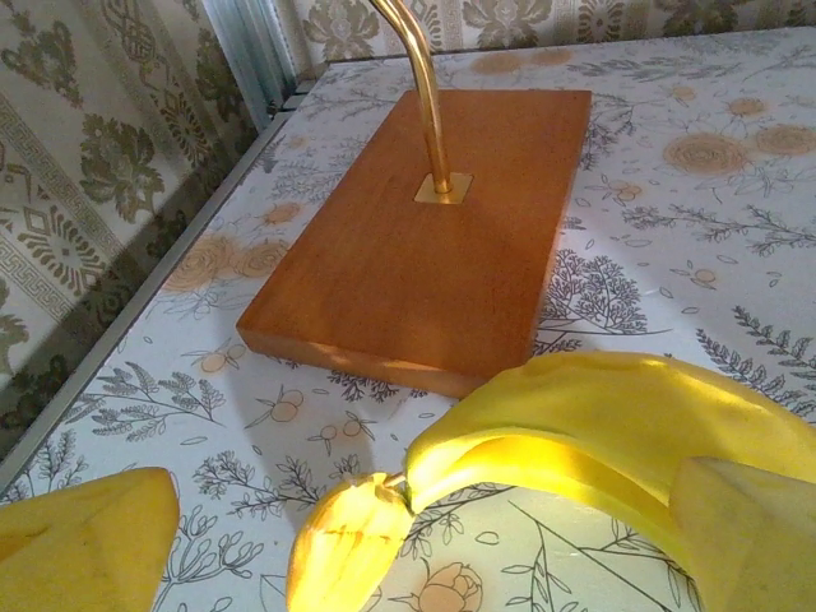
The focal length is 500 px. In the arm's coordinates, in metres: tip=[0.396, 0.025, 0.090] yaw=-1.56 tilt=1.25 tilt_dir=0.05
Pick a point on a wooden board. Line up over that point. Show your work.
Wooden board: pixel (434, 217)
Where the gripper would land: (458, 597)
Error right in the image ≈ 0.003 m
Error up in the image ≈ 0.155 m
Image right, in the arm's axes = (cos(yaw), sin(yaw)) = (cos(-1.56), sin(-1.56)) = (0.011, -1.000)
Image up, in the arm's axes = (-sin(yaw), cos(yaw)) = (1.000, 0.011)
Move = error right × image right + error up × image up = 0.003 × (0.011, -1.000) + 0.155 × (1.000, 0.011) = (0.155, -0.001) m
Goal = tip + move = (0.396, 0.025) + (0.155, -0.001) = (0.551, 0.024) m
Length of the move = √(0.155² + (-0.001)²) = 0.155 m
Lined up already (within 0.02 m)? 0.155 ≥ 0.02, so no
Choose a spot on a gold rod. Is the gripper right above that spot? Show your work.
Gold rod: pixel (421, 89)
Where the gripper would land: (458, 597)
Error right in the image ≈ 0.005 m, after correcting for the viewing angle (in raw pixels, the point is left of the landing spot)
Error up in the image ≈ 0.173 m
Image right, in the arm's axes = (cos(yaw), sin(yaw)) = (cos(-1.56), sin(-1.56)) = (0.011, -1.000)
Image up, in the arm's axes = (-sin(yaw), cos(yaw)) = (1.000, 0.011)
Move = error right × image right + error up × image up = 0.005 × (0.011, -1.000) + 0.173 × (1.000, 0.011) = (0.173, -0.003) m
Goal = tip + move = (0.396, 0.025) + (0.173, -0.003) = (0.569, 0.022) m
Length of the move = √(0.173² + (-0.003)²) = 0.173 m
Lined up (within 0.02 m)? 0.173 ≥ 0.02, so no
